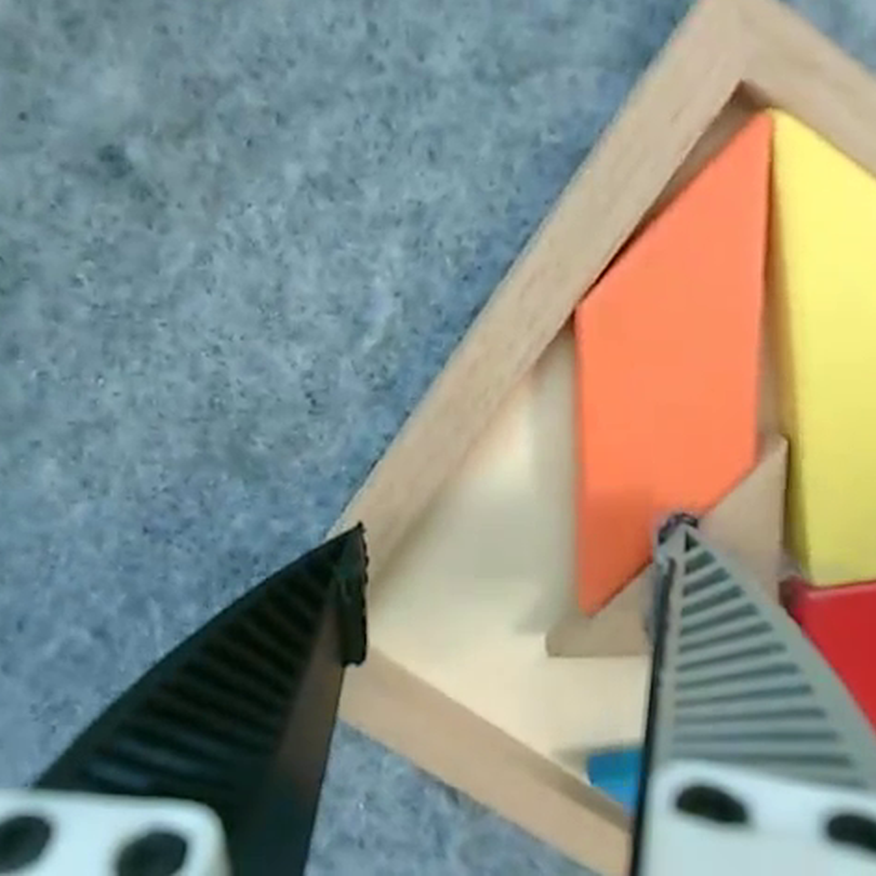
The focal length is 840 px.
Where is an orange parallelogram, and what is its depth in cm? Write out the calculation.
Location: (668, 326)
Edge pixels: (577, 359), (759, 368)
Span in pixels = sqrt((759 - 577)^2 + (368 - 359)^2) = 182 px
Real span ≈ 2.5 cm
Distance from the camera = focal length * real span / span in pixels = 840 * 2.5 / 182 = 11.5 cm
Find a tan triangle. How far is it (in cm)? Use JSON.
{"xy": [743, 523], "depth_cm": 12.4}
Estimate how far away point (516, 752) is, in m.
0.144
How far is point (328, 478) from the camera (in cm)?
13.7
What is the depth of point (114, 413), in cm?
13.6
